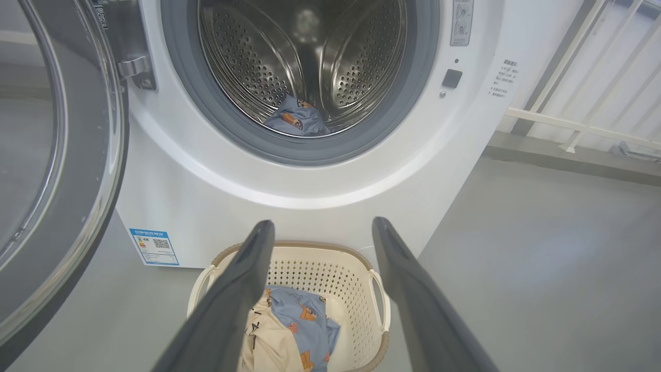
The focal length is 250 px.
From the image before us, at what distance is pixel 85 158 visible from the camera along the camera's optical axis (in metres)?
0.194

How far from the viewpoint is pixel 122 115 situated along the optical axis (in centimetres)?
19.3

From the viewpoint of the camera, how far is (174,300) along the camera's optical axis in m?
0.488

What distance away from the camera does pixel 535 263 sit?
28.22 inches

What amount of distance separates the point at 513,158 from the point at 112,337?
1596 mm

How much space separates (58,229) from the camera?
182mm

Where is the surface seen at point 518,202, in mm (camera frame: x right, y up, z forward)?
(723, -90, 962)

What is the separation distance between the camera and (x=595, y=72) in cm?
116.1

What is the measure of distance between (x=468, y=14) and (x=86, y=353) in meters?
0.747

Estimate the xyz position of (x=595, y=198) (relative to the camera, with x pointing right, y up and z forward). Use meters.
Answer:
(1.201, -0.087, 1.098)

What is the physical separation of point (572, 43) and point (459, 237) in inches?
44.23

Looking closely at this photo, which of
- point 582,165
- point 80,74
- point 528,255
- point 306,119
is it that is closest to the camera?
point 80,74

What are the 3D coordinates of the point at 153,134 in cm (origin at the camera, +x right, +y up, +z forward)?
(-24.1, 6.1, 34.4)

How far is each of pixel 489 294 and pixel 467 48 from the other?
57.3 cm

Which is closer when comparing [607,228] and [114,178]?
[114,178]

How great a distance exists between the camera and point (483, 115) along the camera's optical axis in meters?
0.363

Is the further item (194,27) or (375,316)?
(375,316)

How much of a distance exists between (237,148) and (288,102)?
183 mm

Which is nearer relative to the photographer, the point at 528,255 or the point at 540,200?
the point at 528,255

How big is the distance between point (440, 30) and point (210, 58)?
12.40 inches

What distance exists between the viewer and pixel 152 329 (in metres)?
0.443

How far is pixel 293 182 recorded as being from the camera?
0.430 metres

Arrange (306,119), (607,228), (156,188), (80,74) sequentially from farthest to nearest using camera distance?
(607,228) > (306,119) > (156,188) > (80,74)
